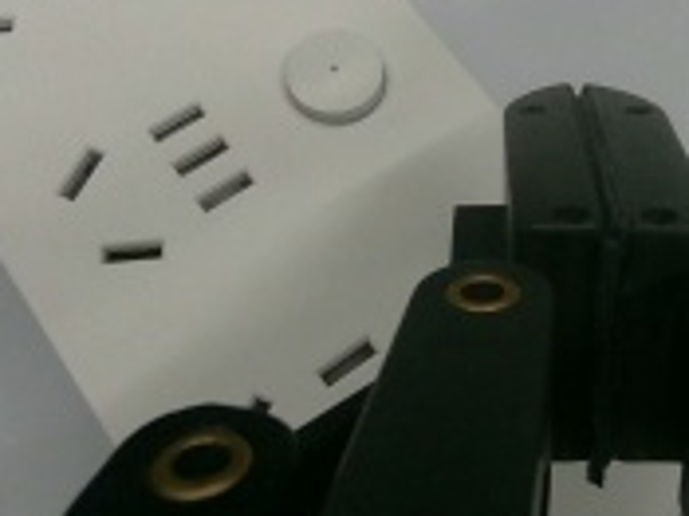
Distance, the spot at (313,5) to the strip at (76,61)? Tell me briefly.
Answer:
That's roughly 3.5 cm.
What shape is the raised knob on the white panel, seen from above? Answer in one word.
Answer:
Circle
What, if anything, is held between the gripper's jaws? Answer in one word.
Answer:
Nothing
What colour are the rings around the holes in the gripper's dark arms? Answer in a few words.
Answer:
Gold or brass
